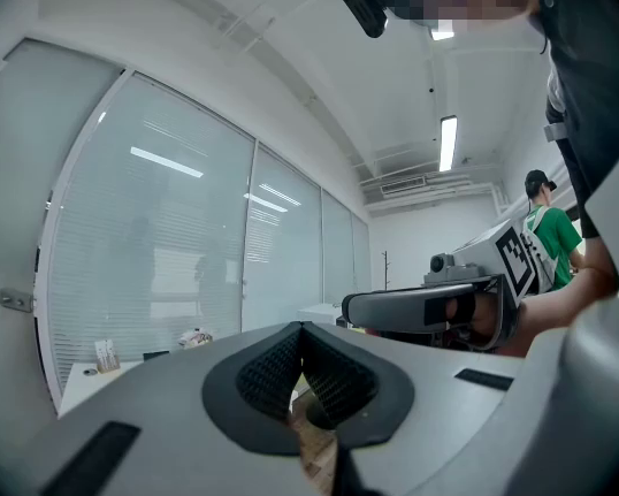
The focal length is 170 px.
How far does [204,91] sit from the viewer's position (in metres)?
0.875

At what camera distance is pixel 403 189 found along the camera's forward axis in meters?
3.155

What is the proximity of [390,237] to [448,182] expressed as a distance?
1678 mm

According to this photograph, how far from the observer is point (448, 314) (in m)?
0.103

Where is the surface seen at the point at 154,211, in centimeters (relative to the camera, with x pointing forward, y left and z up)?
(70.5, 80.6, 18.3)

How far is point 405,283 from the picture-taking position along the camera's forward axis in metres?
3.405

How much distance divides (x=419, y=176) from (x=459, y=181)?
86.4cm

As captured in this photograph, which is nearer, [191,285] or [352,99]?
[191,285]

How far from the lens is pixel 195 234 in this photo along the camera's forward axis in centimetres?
89.4

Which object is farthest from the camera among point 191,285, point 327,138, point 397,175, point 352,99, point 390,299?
point 397,175

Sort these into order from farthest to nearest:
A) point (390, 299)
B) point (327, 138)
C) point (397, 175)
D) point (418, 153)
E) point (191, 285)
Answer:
1. point (397, 175)
2. point (418, 153)
3. point (327, 138)
4. point (191, 285)
5. point (390, 299)

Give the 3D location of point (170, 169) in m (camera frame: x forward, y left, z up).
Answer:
(0.768, 0.792, 0.441)

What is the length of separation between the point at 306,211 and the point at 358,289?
1.801m

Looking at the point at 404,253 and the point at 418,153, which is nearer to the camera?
the point at 418,153

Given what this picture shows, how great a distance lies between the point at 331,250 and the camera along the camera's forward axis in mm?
2259

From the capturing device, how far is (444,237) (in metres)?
3.209

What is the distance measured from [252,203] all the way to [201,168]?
44.2 centimetres

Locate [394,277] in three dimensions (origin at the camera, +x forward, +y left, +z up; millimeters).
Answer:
(3524, -1805, -651)

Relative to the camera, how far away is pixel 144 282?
0.650 meters

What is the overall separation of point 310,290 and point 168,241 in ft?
4.403

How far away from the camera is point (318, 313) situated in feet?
4.023

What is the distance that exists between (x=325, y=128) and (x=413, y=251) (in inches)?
118.62

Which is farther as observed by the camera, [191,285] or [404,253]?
[404,253]
